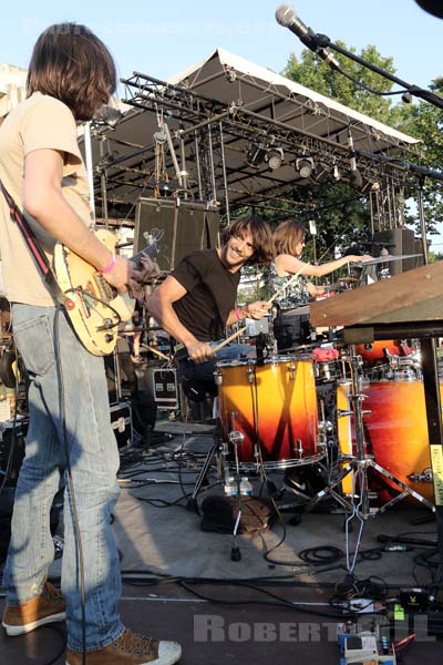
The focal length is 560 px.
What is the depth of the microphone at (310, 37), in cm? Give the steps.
Edges: (277, 8), (339, 66)
Real size across the line of sight ≈ 35.4 cm
Apparent size = √((339 − 277)² + (66 − 8)²) = 85 px
Distance = focal length × real size / apparent size = 560 × 35.4 / 85 = 233.2 cm
